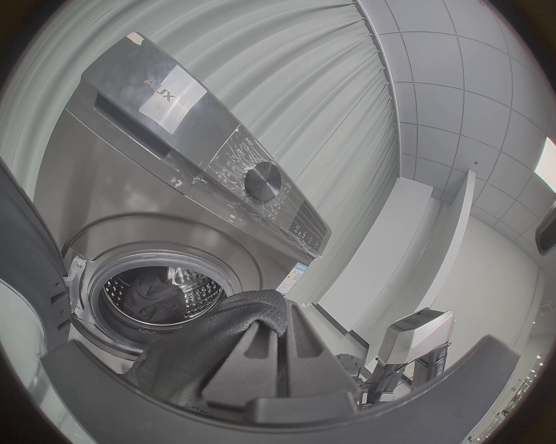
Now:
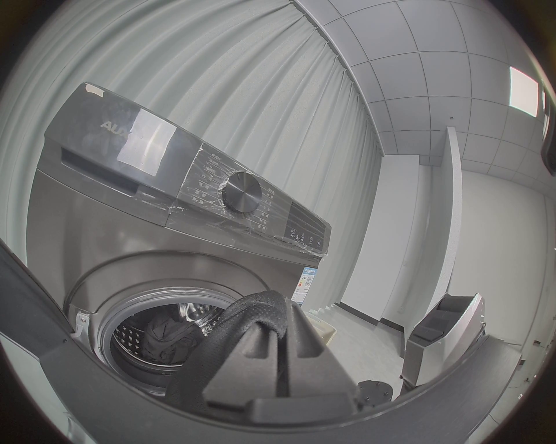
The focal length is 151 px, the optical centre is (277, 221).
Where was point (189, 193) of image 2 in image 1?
[216, 170]
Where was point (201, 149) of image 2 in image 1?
[236, 130]
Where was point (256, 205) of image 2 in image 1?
[273, 196]
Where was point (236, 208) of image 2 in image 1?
[254, 194]
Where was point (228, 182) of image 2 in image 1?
[253, 168]
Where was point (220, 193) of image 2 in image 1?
[243, 176]
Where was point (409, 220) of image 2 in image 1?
[405, 246]
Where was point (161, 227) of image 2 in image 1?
[181, 195]
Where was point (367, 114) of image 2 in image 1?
[395, 132]
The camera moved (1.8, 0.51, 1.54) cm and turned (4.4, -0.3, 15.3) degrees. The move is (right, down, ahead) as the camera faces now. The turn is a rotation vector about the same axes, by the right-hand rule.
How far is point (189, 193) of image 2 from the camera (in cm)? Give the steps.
Match in image 1: (216, 170)
Lens distortion: too large to triangulate
Depth ≈ 16.8 cm
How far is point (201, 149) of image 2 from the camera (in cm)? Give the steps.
Match in image 1: (236, 130)
Lens distortion: too large to triangulate
Depth ≈ 17.6 cm
